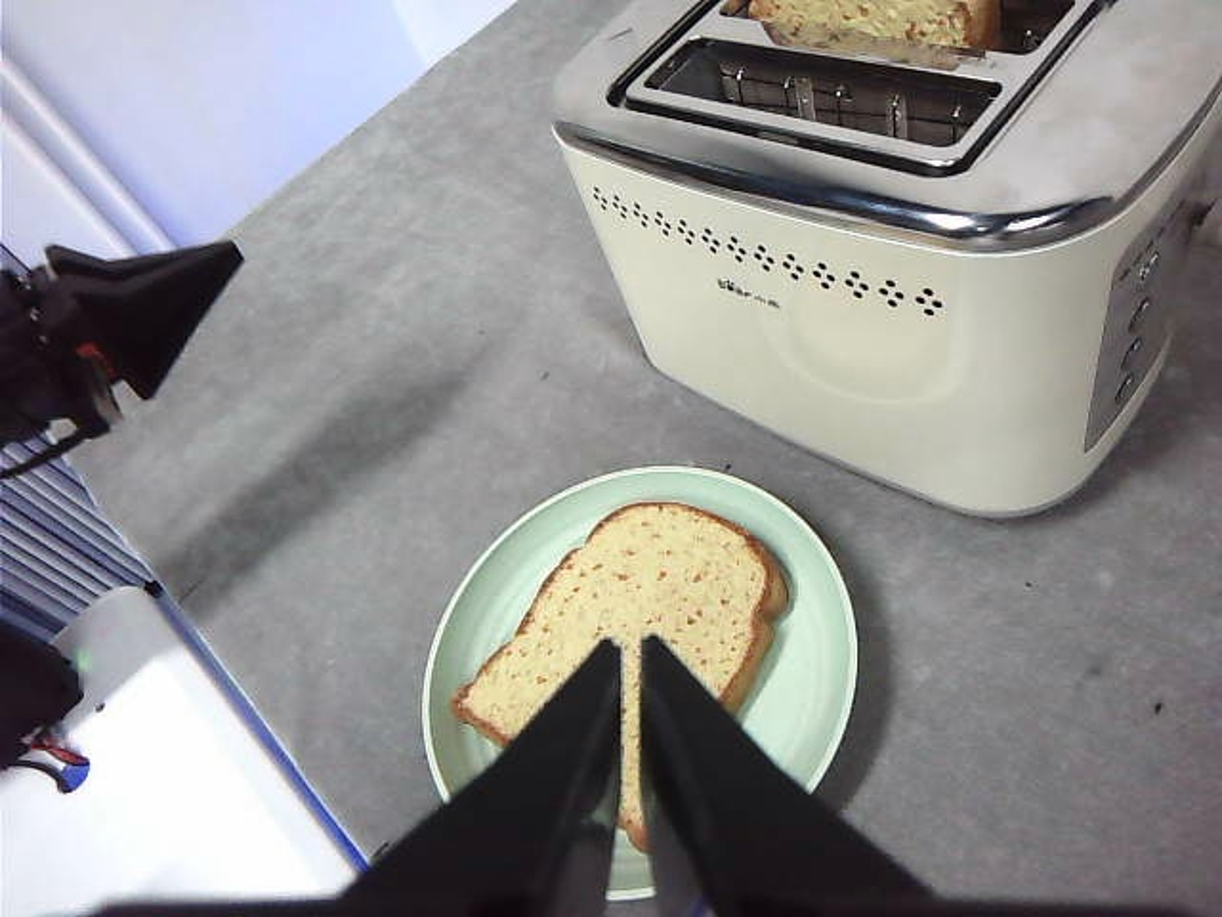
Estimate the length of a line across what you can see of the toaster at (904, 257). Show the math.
Real size: about 23.9 cm
Opposite edges: (606, 257), (1182, 257)
Apparent size = 1182 - 606 = 576 px
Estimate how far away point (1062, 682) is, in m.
0.35
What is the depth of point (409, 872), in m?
0.07
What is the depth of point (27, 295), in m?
0.37
